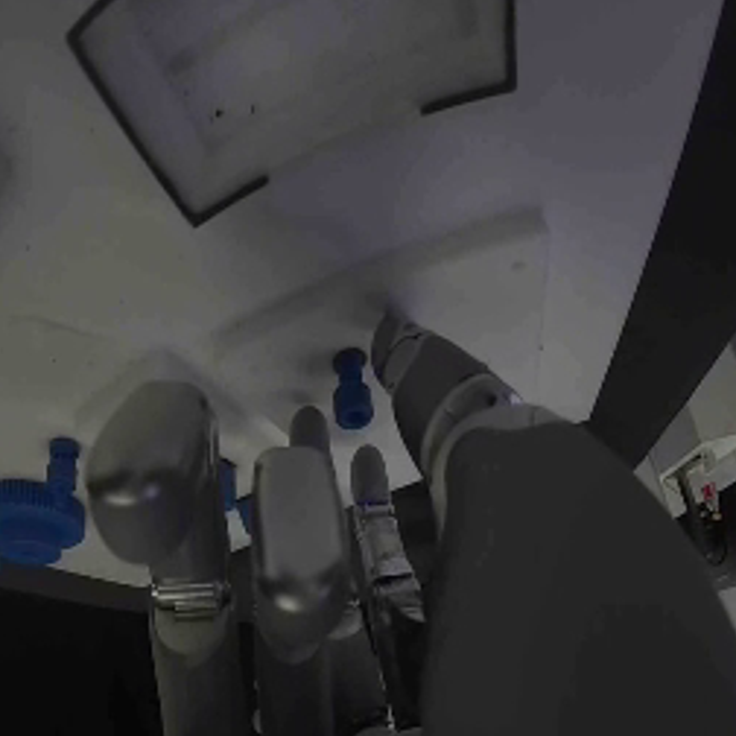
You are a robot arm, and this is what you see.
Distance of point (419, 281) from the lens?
12.2 cm.
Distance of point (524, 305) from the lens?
13.6 cm.
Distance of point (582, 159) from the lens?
10.0 cm.
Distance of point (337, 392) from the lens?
13.0 cm.
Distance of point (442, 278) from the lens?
12.2 cm.
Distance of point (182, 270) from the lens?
10.9 cm.
